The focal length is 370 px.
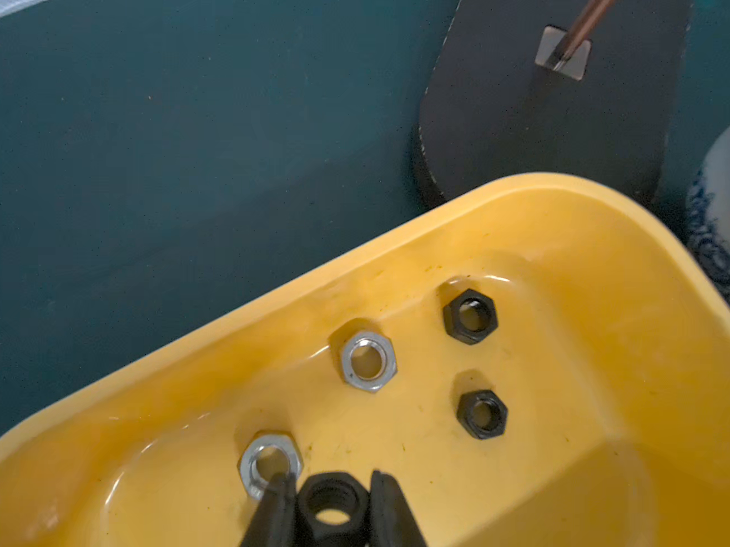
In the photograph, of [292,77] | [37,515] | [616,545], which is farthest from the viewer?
[292,77]

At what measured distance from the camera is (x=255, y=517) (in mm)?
77

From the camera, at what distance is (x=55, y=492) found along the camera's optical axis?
12.1cm

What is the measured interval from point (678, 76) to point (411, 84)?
134mm

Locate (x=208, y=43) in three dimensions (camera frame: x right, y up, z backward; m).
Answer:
(-0.086, 0.117, -0.201)

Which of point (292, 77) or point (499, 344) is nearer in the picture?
point (499, 344)

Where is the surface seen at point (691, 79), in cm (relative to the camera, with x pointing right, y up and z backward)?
(18.2, 10.2, -22.9)

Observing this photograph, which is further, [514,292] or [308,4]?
[308,4]

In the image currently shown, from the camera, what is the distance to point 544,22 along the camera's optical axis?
0.670ft

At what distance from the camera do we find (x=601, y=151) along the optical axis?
0.19 metres

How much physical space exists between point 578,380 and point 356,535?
13.6 centimetres

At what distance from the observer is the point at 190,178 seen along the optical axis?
0.18 metres

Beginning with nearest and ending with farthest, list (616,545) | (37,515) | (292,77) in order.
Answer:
(37,515)
(616,545)
(292,77)

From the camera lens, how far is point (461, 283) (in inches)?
7.15

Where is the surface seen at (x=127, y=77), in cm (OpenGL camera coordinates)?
(-12.6, 9.7, -19.0)

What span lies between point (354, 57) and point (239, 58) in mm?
63

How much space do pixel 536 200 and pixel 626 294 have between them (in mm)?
48

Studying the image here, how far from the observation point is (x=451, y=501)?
0.16 meters

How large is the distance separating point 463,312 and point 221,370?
4.31 inches

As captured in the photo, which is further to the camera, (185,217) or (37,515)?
(185,217)

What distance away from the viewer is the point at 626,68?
0.20 metres

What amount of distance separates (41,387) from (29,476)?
0.06 meters

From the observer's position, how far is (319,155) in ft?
0.63
